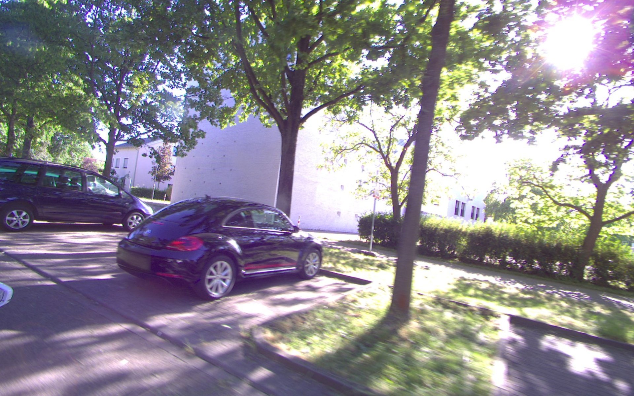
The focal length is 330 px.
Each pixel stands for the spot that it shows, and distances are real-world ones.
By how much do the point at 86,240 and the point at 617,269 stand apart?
18053 mm

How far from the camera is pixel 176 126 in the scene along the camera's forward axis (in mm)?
17468

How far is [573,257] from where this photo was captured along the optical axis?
522 inches

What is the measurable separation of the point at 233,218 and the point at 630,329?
741cm

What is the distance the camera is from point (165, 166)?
44733 millimetres

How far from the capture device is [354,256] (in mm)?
11218

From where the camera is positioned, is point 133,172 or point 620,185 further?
point 133,172

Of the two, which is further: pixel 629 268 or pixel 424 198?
pixel 629 268

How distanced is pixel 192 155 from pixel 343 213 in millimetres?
15278

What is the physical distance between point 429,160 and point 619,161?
33.9ft

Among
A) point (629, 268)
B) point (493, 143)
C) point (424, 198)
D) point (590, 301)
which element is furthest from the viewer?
point (629, 268)

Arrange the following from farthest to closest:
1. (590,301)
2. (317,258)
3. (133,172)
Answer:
1. (133,172)
2. (590,301)
3. (317,258)

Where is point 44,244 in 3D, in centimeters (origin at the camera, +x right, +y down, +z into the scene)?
(-597, 78, 710)

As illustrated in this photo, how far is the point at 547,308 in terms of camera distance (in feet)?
22.9

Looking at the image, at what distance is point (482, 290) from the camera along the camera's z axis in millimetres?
8167

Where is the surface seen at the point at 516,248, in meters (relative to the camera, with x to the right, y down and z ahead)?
(8.68, 1.75, 14.27)

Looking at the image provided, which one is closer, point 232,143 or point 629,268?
point 629,268

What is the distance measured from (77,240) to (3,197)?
186cm

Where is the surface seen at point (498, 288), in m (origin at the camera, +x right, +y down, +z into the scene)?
(5.02, 2.20, 9.06)

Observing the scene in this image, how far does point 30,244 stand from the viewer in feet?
22.8

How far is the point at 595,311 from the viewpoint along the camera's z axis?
7224 mm

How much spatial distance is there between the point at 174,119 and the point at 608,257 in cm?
2208

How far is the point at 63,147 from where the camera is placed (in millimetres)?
61116
